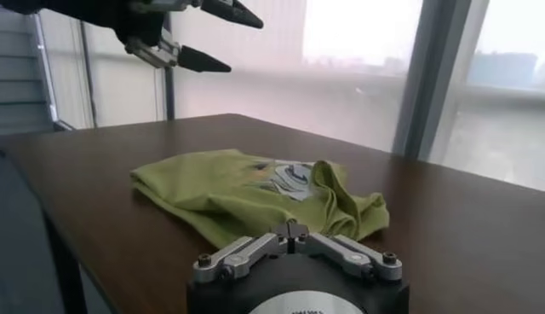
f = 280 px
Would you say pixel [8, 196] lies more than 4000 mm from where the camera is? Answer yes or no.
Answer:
No
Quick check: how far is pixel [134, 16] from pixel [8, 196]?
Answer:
2146 mm
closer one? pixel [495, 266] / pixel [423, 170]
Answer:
Pixel [495, 266]
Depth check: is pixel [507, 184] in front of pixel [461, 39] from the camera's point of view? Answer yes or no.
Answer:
Yes
